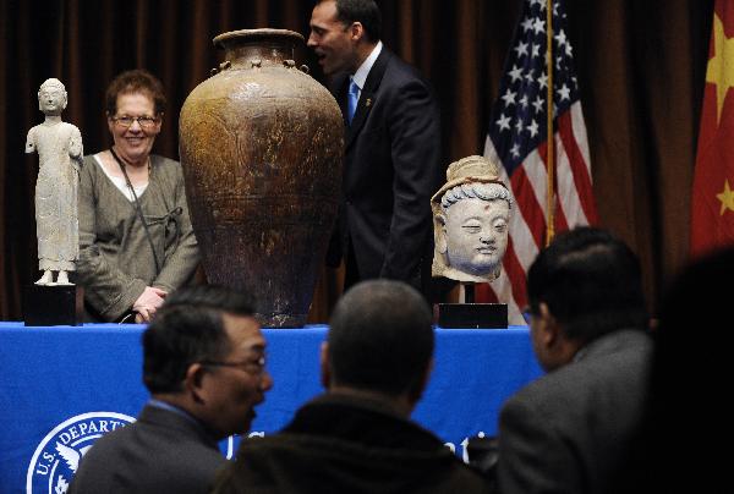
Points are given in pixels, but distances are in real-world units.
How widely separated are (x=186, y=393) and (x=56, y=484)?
6.72ft

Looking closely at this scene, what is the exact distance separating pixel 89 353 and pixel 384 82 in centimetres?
164

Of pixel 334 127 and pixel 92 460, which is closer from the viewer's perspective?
pixel 92 460

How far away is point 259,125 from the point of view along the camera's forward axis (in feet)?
19.7

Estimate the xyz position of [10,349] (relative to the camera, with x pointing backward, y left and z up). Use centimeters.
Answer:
(-569, 102, -29)

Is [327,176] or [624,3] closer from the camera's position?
[327,176]

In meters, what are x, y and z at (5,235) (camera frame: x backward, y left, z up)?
(-9.75, 1.77, 0.06)

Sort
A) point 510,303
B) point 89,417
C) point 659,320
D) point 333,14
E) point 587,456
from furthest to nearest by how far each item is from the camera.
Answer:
point 510,303 > point 333,14 > point 89,417 > point 587,456 > point 659,320

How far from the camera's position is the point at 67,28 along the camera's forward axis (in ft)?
32.2

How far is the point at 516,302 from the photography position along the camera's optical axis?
9.01 m

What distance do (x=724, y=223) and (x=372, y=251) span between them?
2.73 metres

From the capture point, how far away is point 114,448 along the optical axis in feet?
11.4

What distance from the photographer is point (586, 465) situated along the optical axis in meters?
3.00

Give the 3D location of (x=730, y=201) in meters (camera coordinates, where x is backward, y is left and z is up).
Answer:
(-8.95, -1.64, 0.21)

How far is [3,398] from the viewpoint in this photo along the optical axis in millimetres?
5651

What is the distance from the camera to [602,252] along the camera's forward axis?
3.49 meters

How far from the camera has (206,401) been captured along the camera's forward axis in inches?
142

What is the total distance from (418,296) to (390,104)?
11.8 feet

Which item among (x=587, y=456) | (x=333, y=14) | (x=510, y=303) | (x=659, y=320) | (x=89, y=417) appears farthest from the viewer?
(x=510, y=303)

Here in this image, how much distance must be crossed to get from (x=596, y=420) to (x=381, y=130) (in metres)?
3.76

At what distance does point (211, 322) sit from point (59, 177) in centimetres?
260

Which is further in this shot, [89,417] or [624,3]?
[624,3]

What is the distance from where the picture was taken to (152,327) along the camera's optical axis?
3609mm
